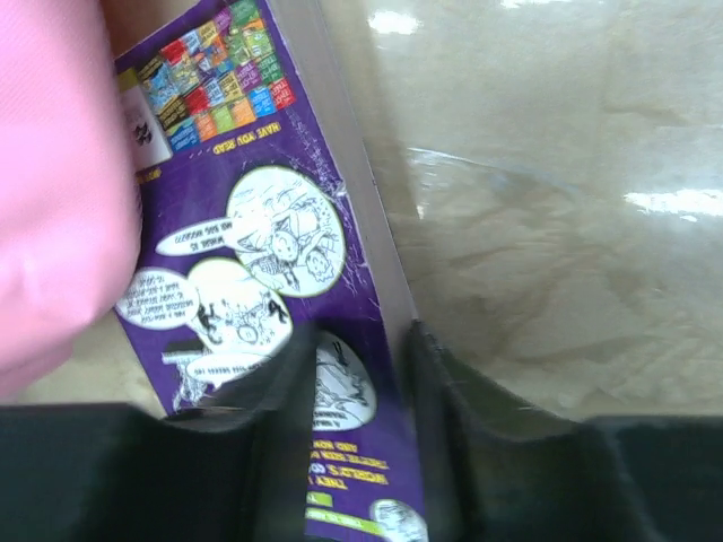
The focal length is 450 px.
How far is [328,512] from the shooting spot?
6.69 inches

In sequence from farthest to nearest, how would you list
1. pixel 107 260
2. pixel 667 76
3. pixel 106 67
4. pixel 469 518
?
pixel 107 260
pixel 106 67
pixel 667 76
pixel 469 518

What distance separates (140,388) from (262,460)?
19.7 centimetres

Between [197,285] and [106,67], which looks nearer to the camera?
[106,67]

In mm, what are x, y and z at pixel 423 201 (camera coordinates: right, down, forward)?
(15, -23, 131)

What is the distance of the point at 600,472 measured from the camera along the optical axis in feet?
0.115

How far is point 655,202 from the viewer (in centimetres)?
10.8

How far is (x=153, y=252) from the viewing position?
0.505ft

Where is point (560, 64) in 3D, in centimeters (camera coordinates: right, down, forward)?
(4.5, -5.1, 10.5)

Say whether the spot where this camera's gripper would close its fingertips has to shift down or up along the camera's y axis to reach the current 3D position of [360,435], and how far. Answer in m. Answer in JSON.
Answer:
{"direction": "down", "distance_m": 0.034}

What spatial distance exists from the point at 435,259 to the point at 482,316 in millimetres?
23

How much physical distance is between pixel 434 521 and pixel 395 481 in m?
0.049

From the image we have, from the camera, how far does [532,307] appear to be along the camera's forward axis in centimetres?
13.1

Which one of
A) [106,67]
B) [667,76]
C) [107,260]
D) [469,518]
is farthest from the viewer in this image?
[107,260]

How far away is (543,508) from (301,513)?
7.4 cm

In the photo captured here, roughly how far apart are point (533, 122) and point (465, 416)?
0.078m

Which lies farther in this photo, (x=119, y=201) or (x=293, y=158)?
(x=119, y=201)

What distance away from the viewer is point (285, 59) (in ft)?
0.362

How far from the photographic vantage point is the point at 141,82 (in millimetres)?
130

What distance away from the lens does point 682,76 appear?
0.317ft

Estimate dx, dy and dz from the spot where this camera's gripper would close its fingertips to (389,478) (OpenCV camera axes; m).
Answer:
(0.008, 0.050, 0.001)

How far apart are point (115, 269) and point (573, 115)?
0.148m

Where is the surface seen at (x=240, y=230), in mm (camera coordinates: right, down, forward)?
(-40, -14, 135)

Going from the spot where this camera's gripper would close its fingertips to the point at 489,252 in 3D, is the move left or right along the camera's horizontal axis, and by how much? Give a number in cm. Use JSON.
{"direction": "right", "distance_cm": 3.6}

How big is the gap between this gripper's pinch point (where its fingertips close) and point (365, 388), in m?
0.020

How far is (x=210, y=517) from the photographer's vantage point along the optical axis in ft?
0.183
